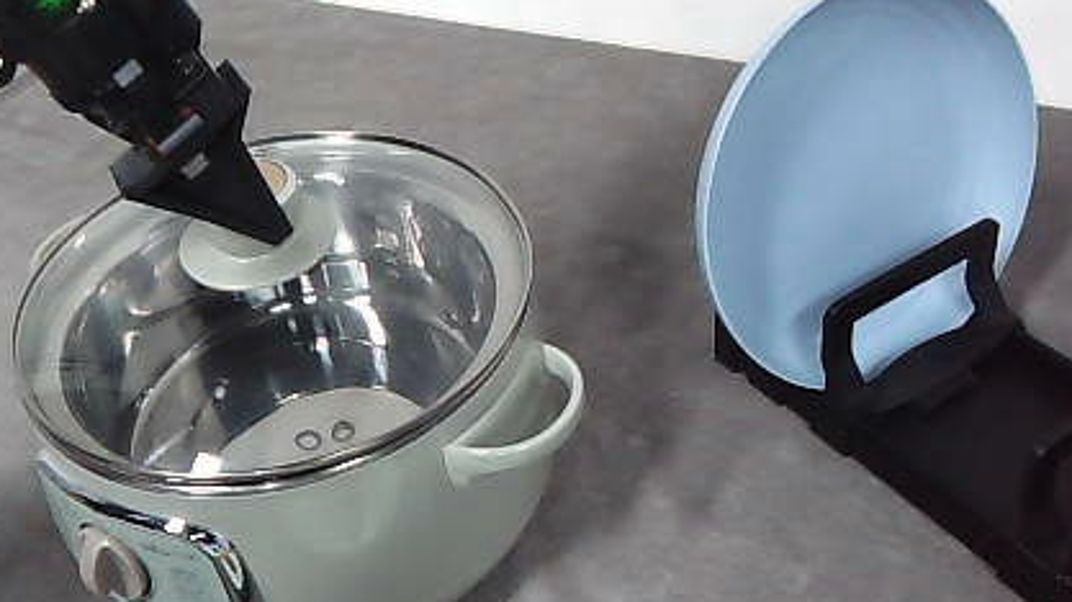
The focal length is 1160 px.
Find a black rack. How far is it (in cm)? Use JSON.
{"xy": [1042, 464], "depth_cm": 47.9}
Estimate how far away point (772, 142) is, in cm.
55.0
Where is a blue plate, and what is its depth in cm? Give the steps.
Location: (877, 129)
Opposite edges: (706, 271), (1022, 58)
Size in pixels = √((1022 - 706)² + (271 - 58)²) = 381 px
Physical size ≈ 19.3 cm
Depth = focal length × physical size / size in pixels = 1160 × 19.3 / 381 = 58.8 cm
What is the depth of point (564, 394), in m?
0.510
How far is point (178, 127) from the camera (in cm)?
45.0
